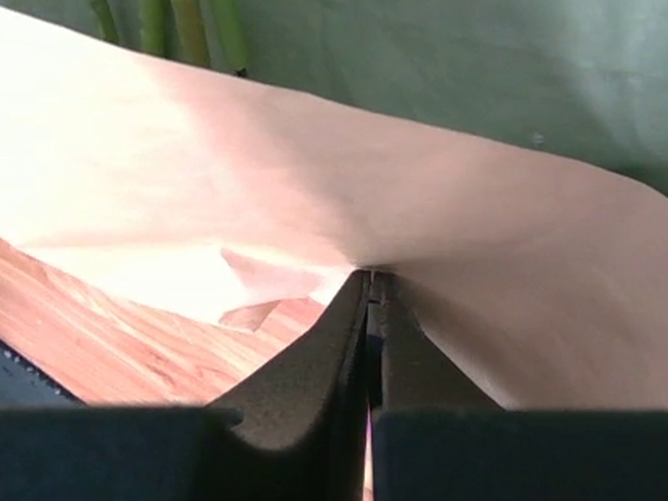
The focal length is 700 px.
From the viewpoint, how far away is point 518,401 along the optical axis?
13.8 cm

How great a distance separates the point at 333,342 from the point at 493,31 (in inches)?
2.11

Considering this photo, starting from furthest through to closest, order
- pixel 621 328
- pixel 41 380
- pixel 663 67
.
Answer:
pixel 41 380
pixel 621 328
pixel 663 67

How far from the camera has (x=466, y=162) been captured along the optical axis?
116mm

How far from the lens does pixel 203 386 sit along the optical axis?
240 mm

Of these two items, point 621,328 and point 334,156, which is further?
point 334,156

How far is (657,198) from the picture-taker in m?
0.097

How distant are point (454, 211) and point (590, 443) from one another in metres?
0.092

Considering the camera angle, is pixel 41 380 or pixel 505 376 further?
pixel 41 380

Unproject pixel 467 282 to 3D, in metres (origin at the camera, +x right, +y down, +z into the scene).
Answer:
(0.026, 0.006, 0.131)

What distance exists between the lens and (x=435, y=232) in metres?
0.129

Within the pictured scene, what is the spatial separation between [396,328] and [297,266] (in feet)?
0.201

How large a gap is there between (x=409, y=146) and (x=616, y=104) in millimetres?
37

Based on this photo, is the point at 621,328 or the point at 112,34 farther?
the point at 112,34

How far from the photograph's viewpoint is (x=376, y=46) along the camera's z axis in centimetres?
12.2

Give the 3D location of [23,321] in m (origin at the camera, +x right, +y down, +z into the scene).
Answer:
(-0.140, 0.031, 0.334)

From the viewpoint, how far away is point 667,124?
0.094 meters

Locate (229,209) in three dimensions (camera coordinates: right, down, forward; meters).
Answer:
(-0.024, -0.010, 0.168)

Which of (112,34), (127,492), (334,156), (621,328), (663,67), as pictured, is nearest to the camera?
(127,492)

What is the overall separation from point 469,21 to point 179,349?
6.46 inches

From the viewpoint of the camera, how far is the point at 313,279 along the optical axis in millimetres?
165

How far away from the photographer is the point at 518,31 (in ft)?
0.335
